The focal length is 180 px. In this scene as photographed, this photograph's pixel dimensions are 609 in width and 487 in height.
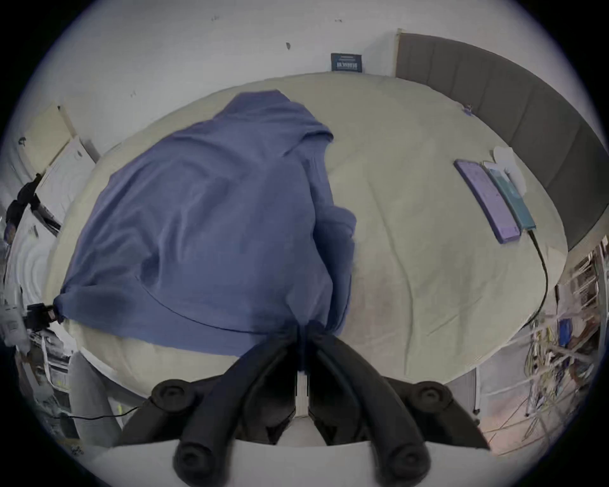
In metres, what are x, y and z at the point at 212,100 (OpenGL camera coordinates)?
(-0.395, 0.610, -0.543)

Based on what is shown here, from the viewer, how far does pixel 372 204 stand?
190mm

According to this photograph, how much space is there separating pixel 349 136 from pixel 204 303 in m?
0.307

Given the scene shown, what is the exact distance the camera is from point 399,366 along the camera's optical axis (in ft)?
0.383

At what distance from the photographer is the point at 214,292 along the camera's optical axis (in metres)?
0.150

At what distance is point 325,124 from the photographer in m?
0.283

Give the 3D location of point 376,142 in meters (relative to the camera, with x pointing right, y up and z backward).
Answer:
(0.115, 0.161, -0.245)

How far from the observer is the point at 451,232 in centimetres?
16.7

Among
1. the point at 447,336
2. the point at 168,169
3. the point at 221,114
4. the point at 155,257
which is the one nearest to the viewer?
the point at 447,336

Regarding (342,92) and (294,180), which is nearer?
(294,180)

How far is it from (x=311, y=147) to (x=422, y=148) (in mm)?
193

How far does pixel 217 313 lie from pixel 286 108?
367 millimetres

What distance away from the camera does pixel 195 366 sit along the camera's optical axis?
125 millimetres

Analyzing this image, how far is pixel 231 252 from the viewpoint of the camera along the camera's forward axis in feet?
0.538

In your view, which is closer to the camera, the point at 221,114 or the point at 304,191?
the point at 304,191

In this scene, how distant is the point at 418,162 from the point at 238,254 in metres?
0.278

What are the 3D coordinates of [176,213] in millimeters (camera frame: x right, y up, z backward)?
(-170, 41, -199)

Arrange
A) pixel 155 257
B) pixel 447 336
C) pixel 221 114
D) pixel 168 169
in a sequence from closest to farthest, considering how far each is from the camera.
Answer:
pixel 447 336 → pixel 155 257 → pixel 168 169 → pixel 221 114

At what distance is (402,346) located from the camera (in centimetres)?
12.4

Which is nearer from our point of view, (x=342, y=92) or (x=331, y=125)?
(x=331, y=125)

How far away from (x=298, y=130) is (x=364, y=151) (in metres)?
0.111

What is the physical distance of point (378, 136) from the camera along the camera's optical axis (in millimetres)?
255

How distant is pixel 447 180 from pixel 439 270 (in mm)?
155
